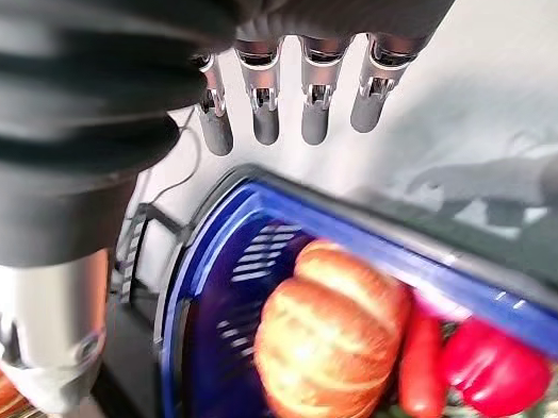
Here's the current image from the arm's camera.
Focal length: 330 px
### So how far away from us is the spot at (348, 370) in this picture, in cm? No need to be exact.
30 centimetres

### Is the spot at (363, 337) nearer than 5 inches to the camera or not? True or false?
False

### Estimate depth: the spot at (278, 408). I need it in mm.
333 millimetres

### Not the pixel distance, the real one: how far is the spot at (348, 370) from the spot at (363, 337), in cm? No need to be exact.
3 centimetres

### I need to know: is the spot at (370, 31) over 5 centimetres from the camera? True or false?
True

